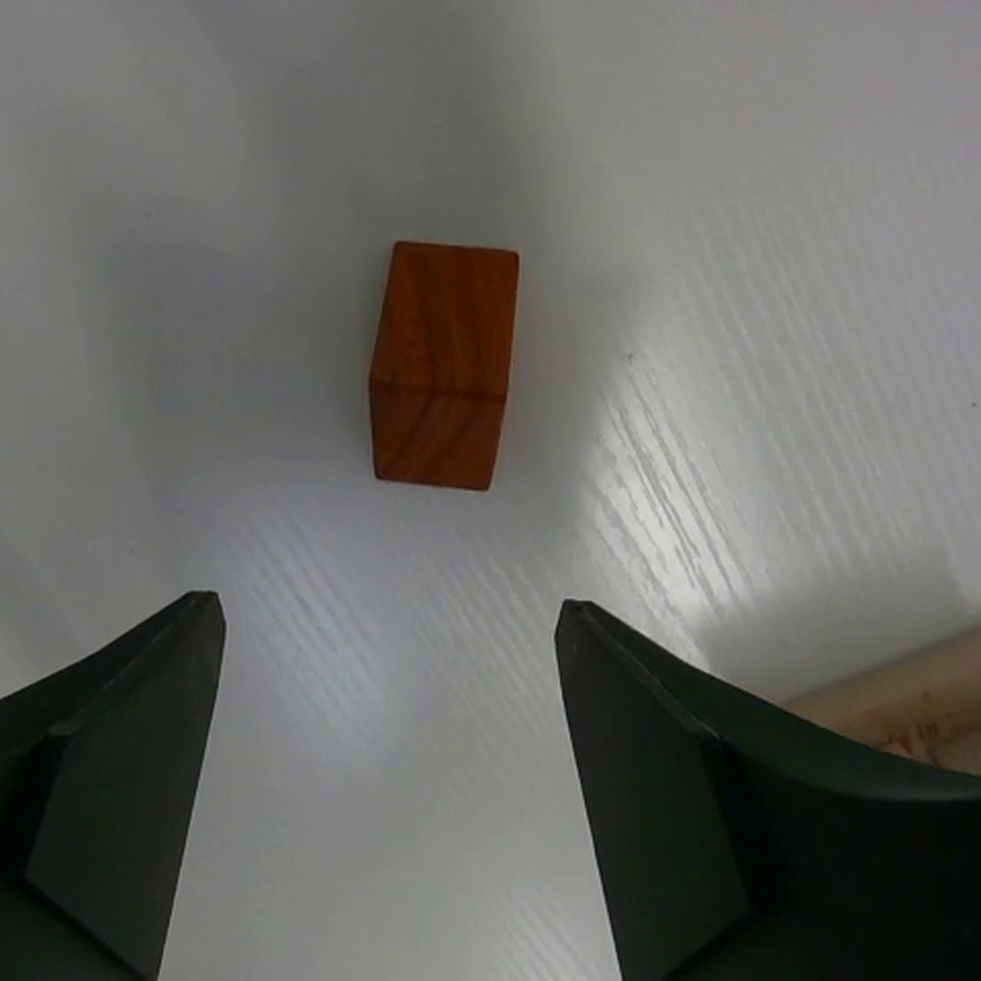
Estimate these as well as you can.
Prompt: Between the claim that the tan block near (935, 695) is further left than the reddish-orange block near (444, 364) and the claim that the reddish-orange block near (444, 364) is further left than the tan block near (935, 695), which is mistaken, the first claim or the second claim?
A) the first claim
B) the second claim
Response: A)

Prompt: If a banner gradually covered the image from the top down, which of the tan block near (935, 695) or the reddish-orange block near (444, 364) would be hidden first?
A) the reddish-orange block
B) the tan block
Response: A)

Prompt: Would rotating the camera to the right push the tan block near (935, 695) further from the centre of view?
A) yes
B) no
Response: B)

